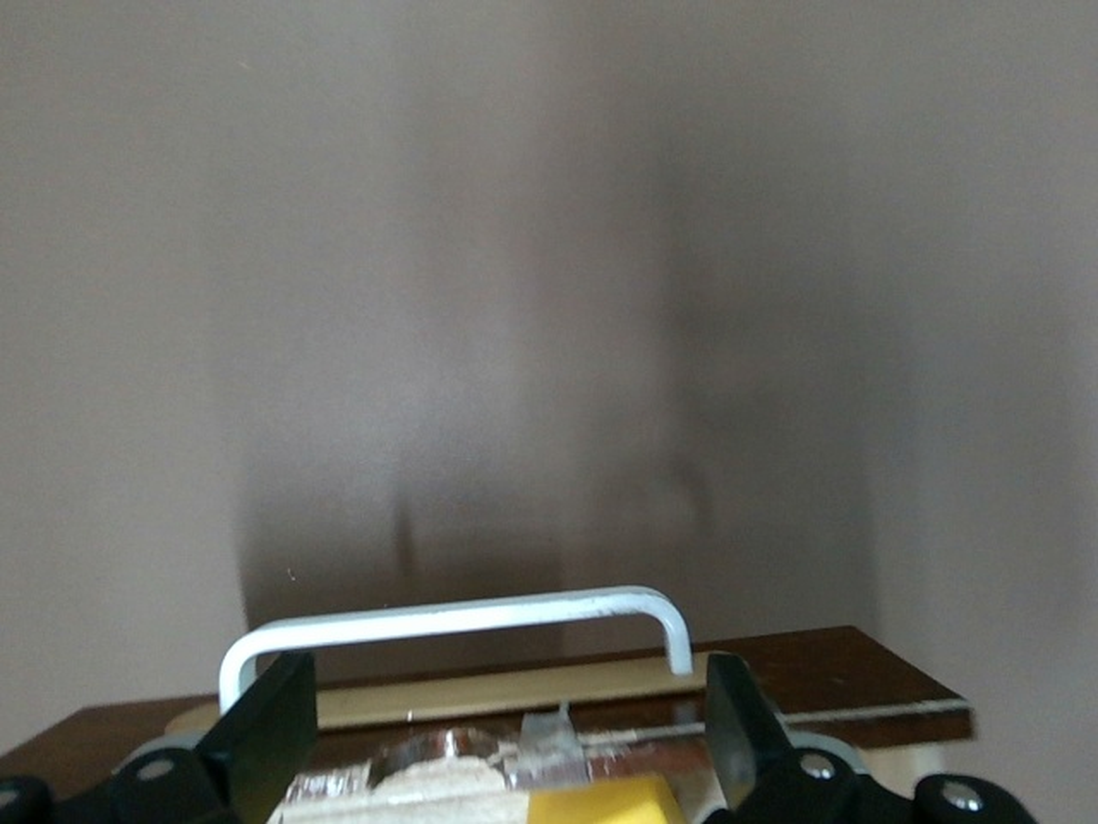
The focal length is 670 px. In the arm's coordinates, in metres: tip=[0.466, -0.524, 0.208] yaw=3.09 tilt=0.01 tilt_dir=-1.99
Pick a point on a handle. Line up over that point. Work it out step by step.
Handle: at (555, 608)
Spot straight below the gripper: (535, 501)
Offset right in the picture ~ 0.011 m
Offset up in the picture ~ -0.011 m
Picture right, in the arm's axes = (cos(yaw), sin(yaw)) = (cos(3.09), sin(3.09)) = (-0.999, 0.052)
Picture up, in the arm's axes = (-sin(yaw), cos(yaw)) = (-0.052, -0.999)
Move = offset right * picture right + offset up * picture up = 0.011 * (-0.999, 0.052) + (-0.011) * (-0.052, -0.999) = (-0.010, 0.012) m
Goal = tip + move = (0.466, -0.524) + (-0.010, 0.012) = (0.456, -0.512) m
Length of the move = sqrt((-0.010)**2 + 0.012**2) = 0.016 m
Lined up before the move (within 0.02 m)? 0.016 < 0.02, so yes
